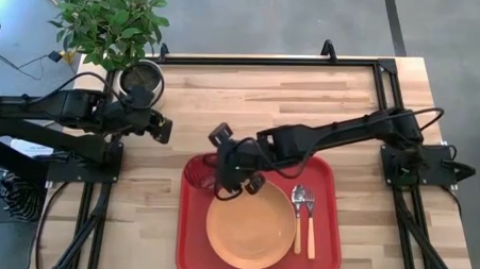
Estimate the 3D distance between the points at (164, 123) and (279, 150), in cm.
27.3
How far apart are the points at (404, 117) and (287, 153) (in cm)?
26.2
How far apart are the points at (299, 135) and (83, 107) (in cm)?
42.9
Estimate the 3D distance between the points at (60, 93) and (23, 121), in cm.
20.6
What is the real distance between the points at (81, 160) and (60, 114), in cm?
28.4
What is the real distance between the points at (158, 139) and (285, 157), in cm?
30.5
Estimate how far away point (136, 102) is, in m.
0.691
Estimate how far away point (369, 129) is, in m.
0.649
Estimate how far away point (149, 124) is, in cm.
79.6
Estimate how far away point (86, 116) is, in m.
0.672
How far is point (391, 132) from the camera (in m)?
0.642
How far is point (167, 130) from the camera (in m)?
0.771
